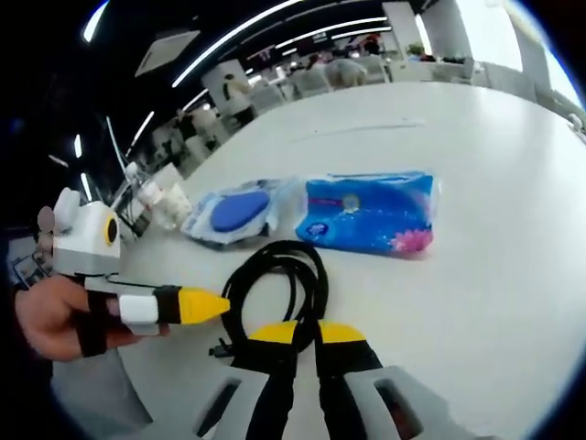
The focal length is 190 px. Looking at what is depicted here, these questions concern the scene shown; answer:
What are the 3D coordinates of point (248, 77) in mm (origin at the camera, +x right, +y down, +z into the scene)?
(-991, -2818, 2713)

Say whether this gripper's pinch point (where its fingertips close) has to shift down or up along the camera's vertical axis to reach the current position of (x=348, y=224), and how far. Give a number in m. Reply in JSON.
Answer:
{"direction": "up", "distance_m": 0.059}

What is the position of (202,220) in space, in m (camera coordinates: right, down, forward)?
(-0.167, -0.013, 0.298)

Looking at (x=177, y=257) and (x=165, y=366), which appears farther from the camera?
(x=177, y=257)

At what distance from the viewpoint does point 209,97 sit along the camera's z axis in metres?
3.237

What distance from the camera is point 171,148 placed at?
11.394 feet

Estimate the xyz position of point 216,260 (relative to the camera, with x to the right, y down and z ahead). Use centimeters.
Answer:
(-10.8, 4.1, 22.8)

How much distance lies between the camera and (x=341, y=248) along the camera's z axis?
0.171m

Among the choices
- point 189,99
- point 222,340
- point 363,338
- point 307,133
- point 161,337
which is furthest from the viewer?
point 189,99

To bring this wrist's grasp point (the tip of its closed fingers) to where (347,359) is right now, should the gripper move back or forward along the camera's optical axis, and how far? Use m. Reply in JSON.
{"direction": "back", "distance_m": 0.065}

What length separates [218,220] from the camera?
0.269 m

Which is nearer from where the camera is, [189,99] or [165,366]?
[165,366]

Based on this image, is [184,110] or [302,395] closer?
[302,395]

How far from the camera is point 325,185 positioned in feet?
0.628

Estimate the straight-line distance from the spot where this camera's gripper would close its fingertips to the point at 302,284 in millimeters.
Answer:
32

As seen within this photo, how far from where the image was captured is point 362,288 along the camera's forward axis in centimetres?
13.9

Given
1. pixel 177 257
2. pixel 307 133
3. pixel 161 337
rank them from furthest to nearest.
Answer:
1. pixel 307 133
2. pixel 177 257
3. pixel 161 337

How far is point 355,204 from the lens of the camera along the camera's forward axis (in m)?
0.186

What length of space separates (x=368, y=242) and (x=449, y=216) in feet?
0.281

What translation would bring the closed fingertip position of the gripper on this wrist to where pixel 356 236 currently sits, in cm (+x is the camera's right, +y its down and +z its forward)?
(3.8, -4.9, 4.0)

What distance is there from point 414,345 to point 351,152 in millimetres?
270

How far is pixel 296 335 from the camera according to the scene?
0.282 feet

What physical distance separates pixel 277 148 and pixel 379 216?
320 mm

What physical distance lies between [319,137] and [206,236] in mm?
292

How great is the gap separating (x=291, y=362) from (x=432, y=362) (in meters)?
0.095

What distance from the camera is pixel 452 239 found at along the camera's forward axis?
0.129m

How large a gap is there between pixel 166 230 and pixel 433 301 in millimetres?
498
